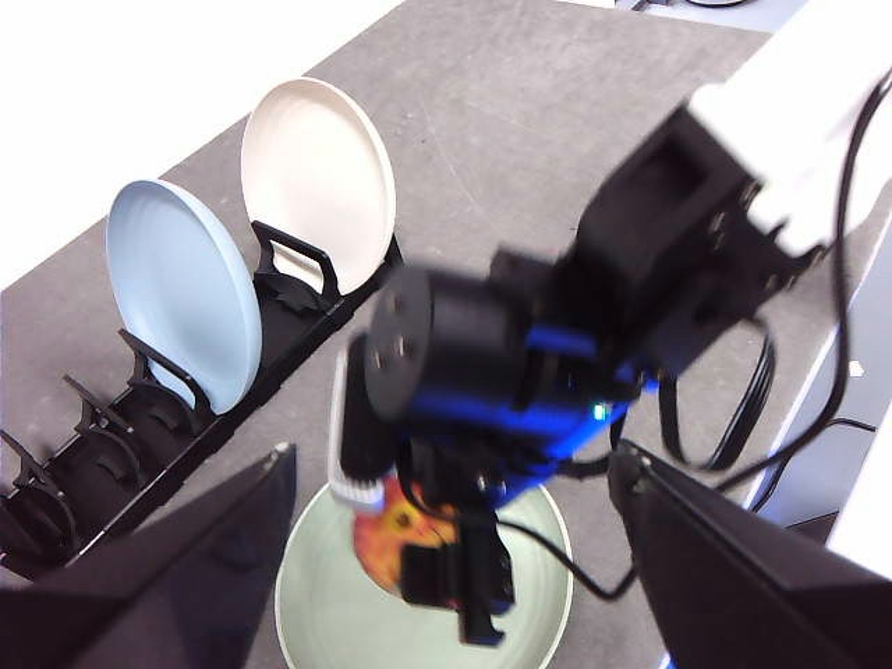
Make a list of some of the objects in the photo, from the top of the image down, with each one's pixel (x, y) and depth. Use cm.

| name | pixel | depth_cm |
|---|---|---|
| cream white plate | [315, 169] | 59.9 |
| light blue plate | [183, 286] | 54.1 |
| black dish rack | [127, 456] | 52.7 |
| light green plate | [329, 615] | 43.6 |

